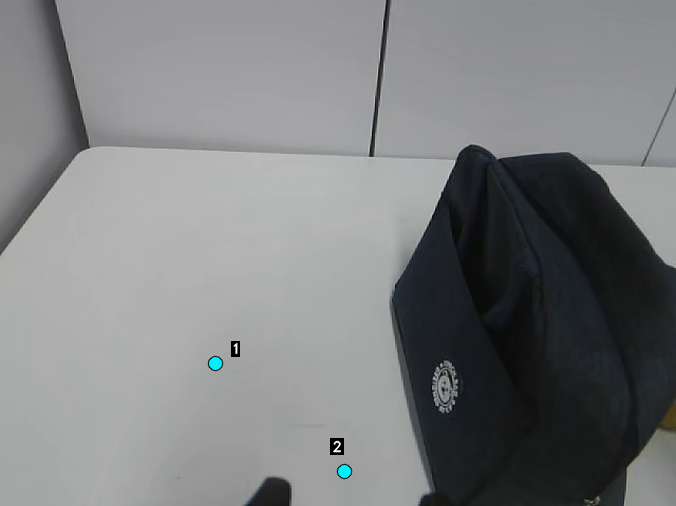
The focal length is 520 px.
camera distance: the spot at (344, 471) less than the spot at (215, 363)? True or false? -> True.
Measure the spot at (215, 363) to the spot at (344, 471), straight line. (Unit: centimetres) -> Approximately 15.0 cm.
